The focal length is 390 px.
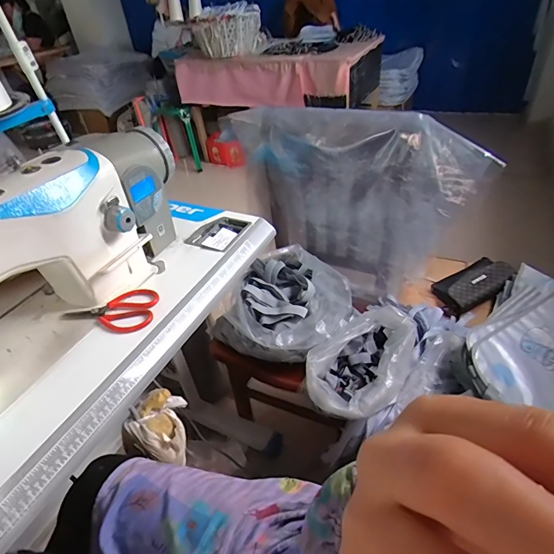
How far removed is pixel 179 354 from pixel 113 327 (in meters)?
0.503

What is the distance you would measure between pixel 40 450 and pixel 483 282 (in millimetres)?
1072

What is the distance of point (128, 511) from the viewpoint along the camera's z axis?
0.560 metres

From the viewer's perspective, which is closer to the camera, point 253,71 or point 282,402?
point 282,402

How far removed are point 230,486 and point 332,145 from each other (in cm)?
74.7

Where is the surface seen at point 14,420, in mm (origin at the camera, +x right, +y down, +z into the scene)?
(-353, 192, 521)

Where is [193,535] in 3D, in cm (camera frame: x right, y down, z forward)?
(-11.0, 33.8, 50.8)

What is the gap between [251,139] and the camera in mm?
1080

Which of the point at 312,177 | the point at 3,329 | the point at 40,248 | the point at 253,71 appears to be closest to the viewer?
the point at 40,248

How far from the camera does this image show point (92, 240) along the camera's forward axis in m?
0.619

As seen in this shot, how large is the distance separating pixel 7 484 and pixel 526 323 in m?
0.989

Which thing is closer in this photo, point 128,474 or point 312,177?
point 128,474

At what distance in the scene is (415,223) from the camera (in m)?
0.932

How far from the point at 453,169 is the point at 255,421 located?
35.63 inches

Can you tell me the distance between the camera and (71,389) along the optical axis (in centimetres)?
55.5

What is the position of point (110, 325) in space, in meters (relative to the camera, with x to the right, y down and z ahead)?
(-0.268, 0.078, 0.624)

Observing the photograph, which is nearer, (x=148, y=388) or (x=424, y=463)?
(x=424, y=463)

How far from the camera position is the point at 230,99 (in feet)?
8.200

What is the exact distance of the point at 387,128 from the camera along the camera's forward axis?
87.5cm

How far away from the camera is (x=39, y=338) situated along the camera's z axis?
622 mm

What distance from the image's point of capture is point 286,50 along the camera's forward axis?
2.265m

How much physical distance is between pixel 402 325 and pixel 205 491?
529mm

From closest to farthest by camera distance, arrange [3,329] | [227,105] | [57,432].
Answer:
[57,432]
[3,329]
[227,105]
